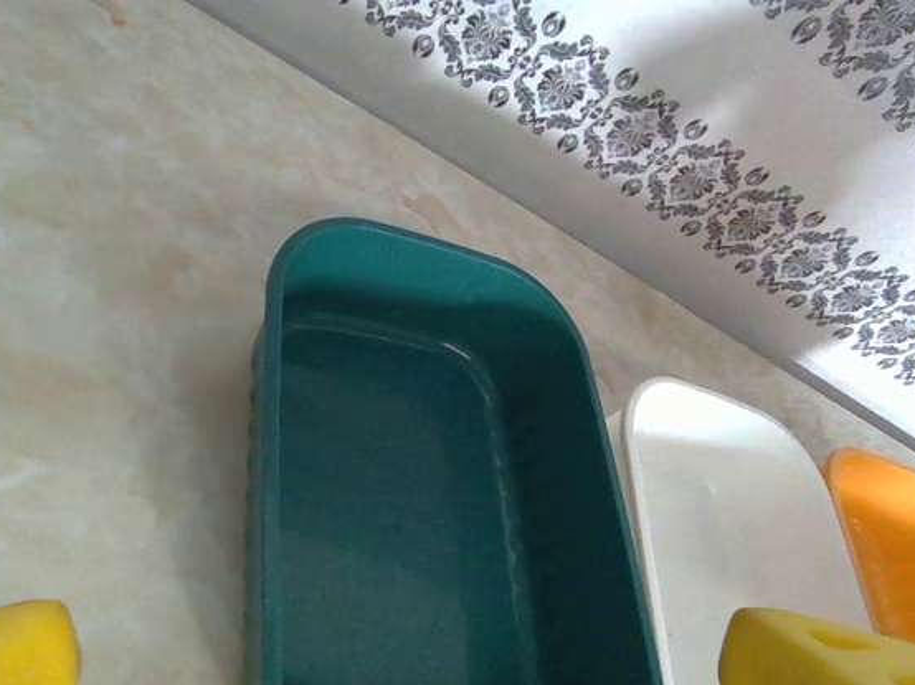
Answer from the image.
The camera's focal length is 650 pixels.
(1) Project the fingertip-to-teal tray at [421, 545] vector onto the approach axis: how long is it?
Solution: 18cm
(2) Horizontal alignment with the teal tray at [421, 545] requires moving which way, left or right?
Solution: Right
